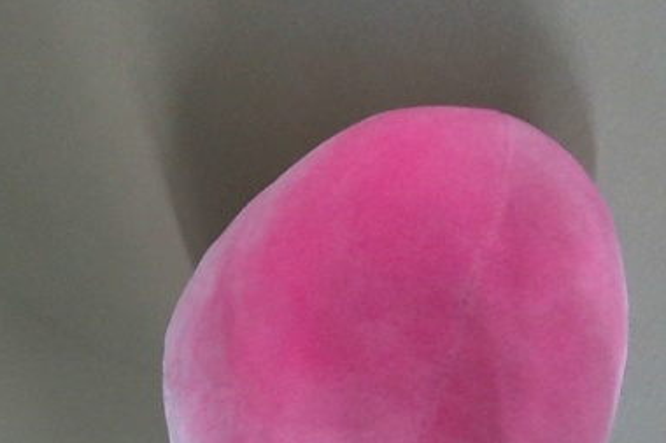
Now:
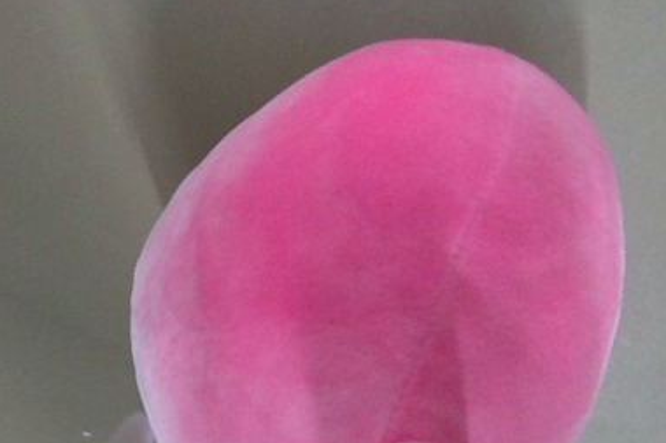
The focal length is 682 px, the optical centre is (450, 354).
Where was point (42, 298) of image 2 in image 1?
[74, 350]
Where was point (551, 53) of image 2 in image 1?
[567, 140]
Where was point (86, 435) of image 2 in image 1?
out of view
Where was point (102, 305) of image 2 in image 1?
[131, 358]
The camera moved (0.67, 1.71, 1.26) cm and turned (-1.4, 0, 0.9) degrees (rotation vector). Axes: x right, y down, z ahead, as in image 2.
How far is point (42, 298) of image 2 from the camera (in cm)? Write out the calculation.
In image 1: (74, 350)
Lens distortion: small
Corrected for the turn = (74, 350) rotated by (1.4, 0, -0.9) degrees = (74, 339)
Disparity in y = 339 − 298 = 41 px
Pixels from centre = 339 − 354 = -15 px
Depth = (focal length × move down − pixels from centre × move ahead) ÷ disparity = (682 × 1.71 − (-15) × 1.26) ÷ 41 = (1166.22 − (-18.9)) ÷ 41 = 1185.12 ÷ 41 = 28.9 cm
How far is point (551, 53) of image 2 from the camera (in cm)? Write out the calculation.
In image 1: (567, 140)
Lens distortion: small
Corrected for the turn = (567, 140) rotated by (1.4, 0, -0.9) degrees = (564, 120)
Disparity in y = 120 − 53 = 67 px
Pixels from centre = 120 − 354 = -234 px
Depth = (focal length × move down − pixels from centre × move ahead) ÷ disparity = (682 × 1.71 − (-234) × 1.26) ÷ 67 = (1166.22 − (-294.84)) ÷ 67 = 1461.06 ÷ 67 = 21.8 cm
